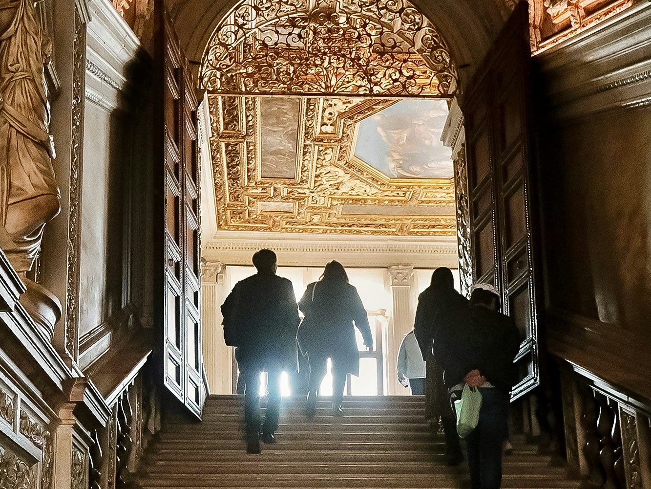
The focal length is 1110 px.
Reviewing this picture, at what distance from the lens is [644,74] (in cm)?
772

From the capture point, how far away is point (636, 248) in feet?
25.1

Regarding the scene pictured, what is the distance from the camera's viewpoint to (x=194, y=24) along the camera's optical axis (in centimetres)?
1054

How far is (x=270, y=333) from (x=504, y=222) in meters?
2.37

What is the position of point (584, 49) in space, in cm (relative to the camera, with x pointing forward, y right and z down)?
(860, 199, -150)

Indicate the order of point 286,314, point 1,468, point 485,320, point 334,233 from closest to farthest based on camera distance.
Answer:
point 1,468 → point 485,320 → point 286,314 → point 334,233

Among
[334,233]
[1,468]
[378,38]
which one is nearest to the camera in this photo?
[1,468]

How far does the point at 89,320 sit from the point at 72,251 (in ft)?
4.97

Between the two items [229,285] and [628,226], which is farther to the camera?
[229,285]

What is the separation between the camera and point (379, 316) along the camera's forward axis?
2100cm

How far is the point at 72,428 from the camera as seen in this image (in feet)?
18.1

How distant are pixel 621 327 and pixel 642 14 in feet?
7.06

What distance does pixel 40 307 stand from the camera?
5.19 meters

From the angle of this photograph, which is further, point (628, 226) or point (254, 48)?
point (254, 48)

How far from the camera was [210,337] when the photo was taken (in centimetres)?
1932

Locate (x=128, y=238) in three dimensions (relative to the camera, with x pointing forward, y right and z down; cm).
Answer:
(861, -153, -4)

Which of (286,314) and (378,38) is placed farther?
(378,38)

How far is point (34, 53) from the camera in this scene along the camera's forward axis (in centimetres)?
516

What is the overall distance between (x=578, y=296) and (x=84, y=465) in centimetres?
416

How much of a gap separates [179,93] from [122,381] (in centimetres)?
330

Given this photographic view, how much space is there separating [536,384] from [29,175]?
13.9ft

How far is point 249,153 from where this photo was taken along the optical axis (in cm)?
1624

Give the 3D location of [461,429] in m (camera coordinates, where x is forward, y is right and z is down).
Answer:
(6.39, 0.78, 1.06)
